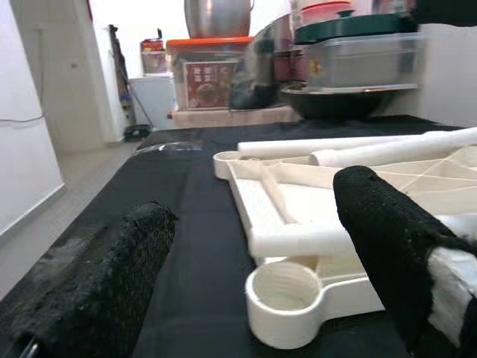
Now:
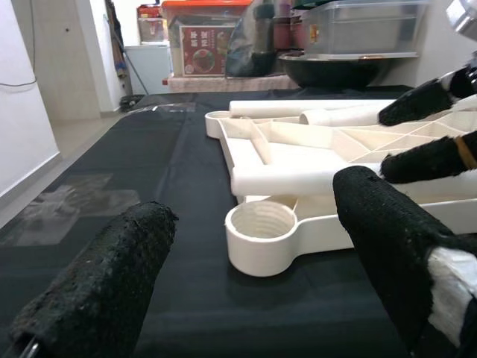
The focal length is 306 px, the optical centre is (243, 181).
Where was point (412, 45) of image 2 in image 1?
[412, 77]
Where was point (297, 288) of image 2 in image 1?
out of view
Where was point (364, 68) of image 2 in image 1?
[366, 100]
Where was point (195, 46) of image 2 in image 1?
[199, 81]
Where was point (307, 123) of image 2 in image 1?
[318, 164]
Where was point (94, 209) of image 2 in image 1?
hidden
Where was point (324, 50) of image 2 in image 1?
[326, 83]
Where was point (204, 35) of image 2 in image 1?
[207, 70]
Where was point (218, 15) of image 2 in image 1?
[221, 51]
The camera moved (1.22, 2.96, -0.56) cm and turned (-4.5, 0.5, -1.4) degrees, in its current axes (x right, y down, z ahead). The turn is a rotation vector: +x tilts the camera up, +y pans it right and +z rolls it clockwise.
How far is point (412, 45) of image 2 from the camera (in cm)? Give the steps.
Same point in image 1: (412, 77)
Lens distortion: small
Corrected for the turn = (412, 77) rotated by (4.5, -0.5, 1.4) degrees = (416, 54)
Shift in y = 54 - 45 = 9 px, too small to triangulate
Depth by eye ≈ 88.8 cm
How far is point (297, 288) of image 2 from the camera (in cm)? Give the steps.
Same point in image 1: out of view, so can't triangulate
Depth by eye ≈ 21.6 cm
